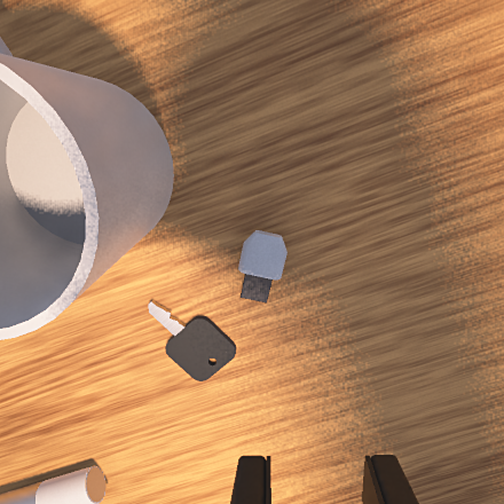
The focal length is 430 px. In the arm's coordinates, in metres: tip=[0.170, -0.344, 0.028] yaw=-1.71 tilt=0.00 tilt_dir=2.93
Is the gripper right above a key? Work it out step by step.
Key: pixel (195, 343)
Spot straight below the gripper: (291, 295)
Gap right in the image ≈ -0.044 m
Gap up in the image ≈ -0.021 m
Image right, in the arm's axes = (cos(yaw), sin(yaw)) = (cos(-1.71), sin(-1.71)) = (-0.139, -0.990)
Image up, in the arm's axes = (-sin(yaw), cos(yaw)) = (0.990, -0.139)
Move = gap right · image right + gap up · image up = -0.044 · (-0.139, -0.990) + (-0.021) · (0.990, -0.139) = (-0.015, 0.046) m
Goal = tip + move = (0.170, -0.344) + (-0.015, 0.046) = (0.155, -0.298) m
Length of the move = √((-0.015)² + 0.046²) = 0.048 m
Lined up (within 0.02 m)? 0.048 ≥ 0.02, so no
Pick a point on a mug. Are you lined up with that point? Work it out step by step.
Mug: pixel (12, 182)
Spot straight below the gripper: (291, 295)
Gap right in the image ≈ -0.114 m
Gap up in the image ≈ 0.053 m
Image right, in the arm's axes = (cos(yaw), sin(yaw)) = (cos(-1.71), sin(-1.71)) = (-0.139, -0.990)
Image up, in the arm's axes = (-sin(yaw), cos(yaw)) = (0.990, -0.139)
Move = gap right · image right + gap up · image up = -0.114 · (-0.139, -0.990) + 0.053 · (0.990, -0.139) = (0.068, 0.105) m
Goal = tip + move = (0.170, -0.344) + (0.068, 0.105) = (0.238, -0.239) m
Length of the move = √(0.068² + 0.105²) = 0.125 m
Lined up (within 0.02 m)? 0.125 ≥ 0.02, so no
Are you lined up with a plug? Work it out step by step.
Plug: pixel (261, 264)
Spot straight below the gripper: (291, 295)
Gap right in the image ≈ -0.013 m
Gap up in the image ≈ 0.018 m
Image right, in the arm's axes = (cos(yaw), sin(yaw)) = (cos(-1.71), sin(-1.71)) = (-0.139, -0.990)
Image up, in the arm's axes = (-sin(yaw), cos(yaw)) = (0.990, -0.139)
Move = gap right · image right + gap up · image up = -0.013 · (-0.139, -0.990) + 0.018 · (0.990, -0.139) = (0.020, 0.010) m
Goal = tip + move = (0.170, -0.344) + (0.020, 0.010) = (0.190, -0.334) m
Length of the move = √(0.020² + 0.010²) = 0.022 m
Lined up (within 0.02 m)? 0.022 ≥ 0.02, so no
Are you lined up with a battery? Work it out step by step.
Battery: pixel (40, 501)
Spot straight below the gripper: (291, 295)
Gap right in the image ≈ -0.126 m
Gap up in the image ≈ -0.103 m
Image right, in the arm's axes = (cos(yaw), sin(yaw)) = (cos(-1.71), sin(-1.71)) = (-0.139, -0.990)
Image up, in the arm's axes = (-sin(yaw), cos(yaw)) = (0.990, -0.139)
Move = gap right · image right + gap up · image up = -0.126 · (-0.139, -0.990) + (-0.103) · (0.990, -0.139) = (-0.084, 0.139) m
Goal = tip + move = (0.170, -0.344) + (-0.084, 0.139) = (0.086, -0.205) m
Length of the move = √((-0.084)² + 0.139²) = 0.162 m
Lined up (within 0.02 m)? 0.162 ≥ 0.02, so no
